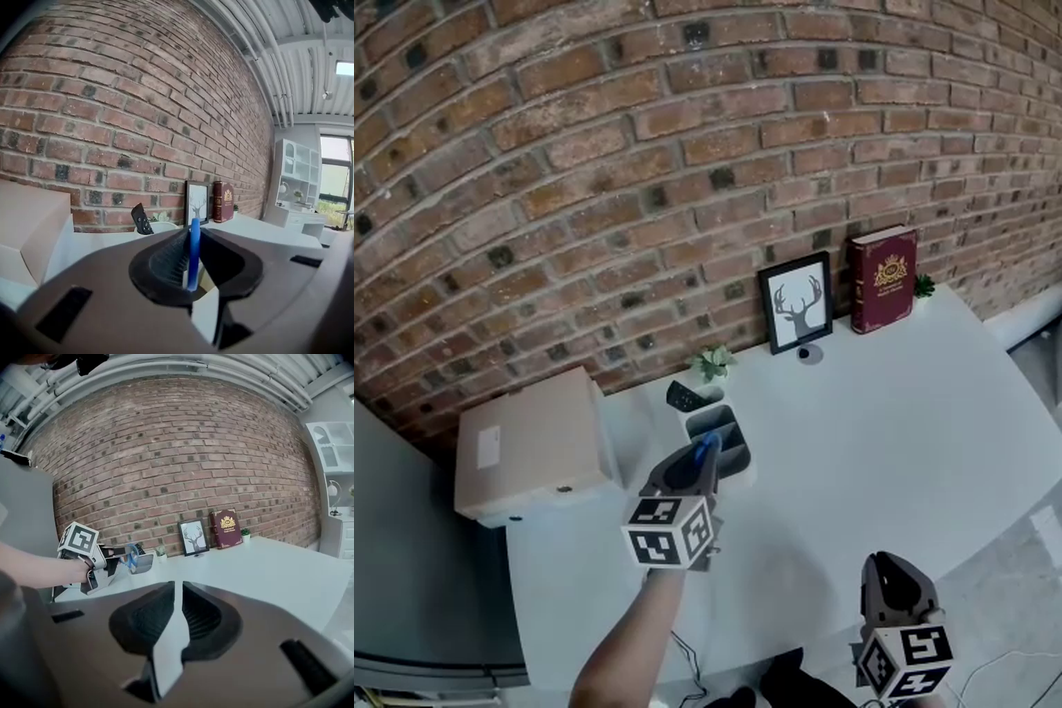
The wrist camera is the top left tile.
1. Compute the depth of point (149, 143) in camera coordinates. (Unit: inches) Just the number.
13.6
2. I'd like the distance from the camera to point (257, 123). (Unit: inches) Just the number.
37.4
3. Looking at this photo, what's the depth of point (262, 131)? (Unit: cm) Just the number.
109.1
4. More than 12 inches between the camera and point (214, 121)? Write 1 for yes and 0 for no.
1
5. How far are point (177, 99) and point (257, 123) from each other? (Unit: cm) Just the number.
117.1
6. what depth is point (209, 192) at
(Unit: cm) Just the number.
52.6
